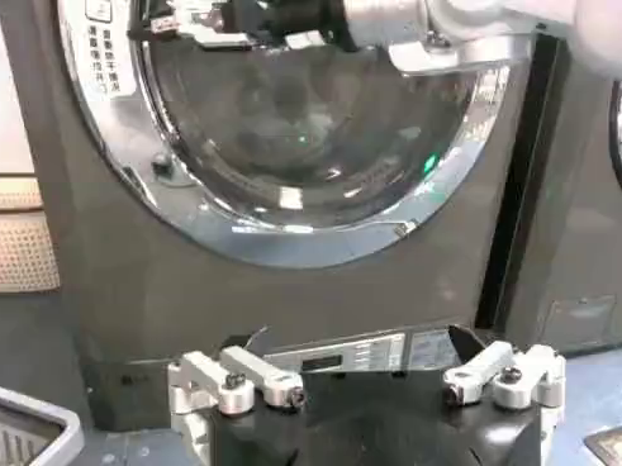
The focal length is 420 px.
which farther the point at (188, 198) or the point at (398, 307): the point at (398, 307)
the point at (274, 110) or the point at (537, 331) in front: the point at (274, 110)
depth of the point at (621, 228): 74.1 centimetres
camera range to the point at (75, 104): 47.8 centimetres
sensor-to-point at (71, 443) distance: 38.6 centimetres
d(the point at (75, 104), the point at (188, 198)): 15.3 centimetres
